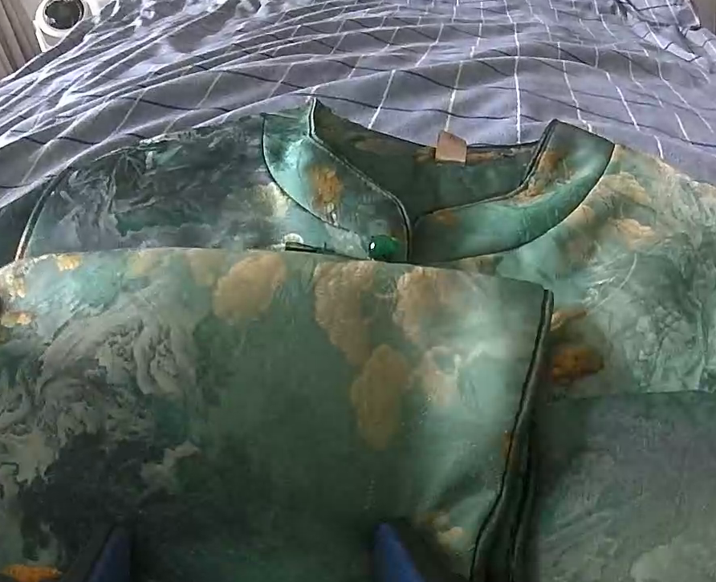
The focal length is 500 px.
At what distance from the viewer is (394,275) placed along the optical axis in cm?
13.2

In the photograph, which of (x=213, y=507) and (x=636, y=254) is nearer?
(x=213, y=507)

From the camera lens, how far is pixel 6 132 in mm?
452

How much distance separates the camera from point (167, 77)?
18.34 inches

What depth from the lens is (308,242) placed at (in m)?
0.17

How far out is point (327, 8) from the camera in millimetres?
849

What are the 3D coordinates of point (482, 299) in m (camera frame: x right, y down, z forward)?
(0.032, 0.001, 0.126)

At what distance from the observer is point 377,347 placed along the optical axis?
121 millimetres

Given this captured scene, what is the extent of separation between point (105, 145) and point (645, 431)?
35.9 cm

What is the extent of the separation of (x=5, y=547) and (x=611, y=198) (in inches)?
9.62

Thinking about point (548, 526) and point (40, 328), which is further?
point (40, 328)

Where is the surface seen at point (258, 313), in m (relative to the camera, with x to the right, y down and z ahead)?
(-0.026, 0.006, 0.129)

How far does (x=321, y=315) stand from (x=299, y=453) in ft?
0.12

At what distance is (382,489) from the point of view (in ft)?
0.35

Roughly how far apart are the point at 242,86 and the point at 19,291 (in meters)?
0.30

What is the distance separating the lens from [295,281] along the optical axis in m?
0.13

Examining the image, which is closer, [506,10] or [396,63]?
[396,63]

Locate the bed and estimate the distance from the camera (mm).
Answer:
(419, 28), 618 mm
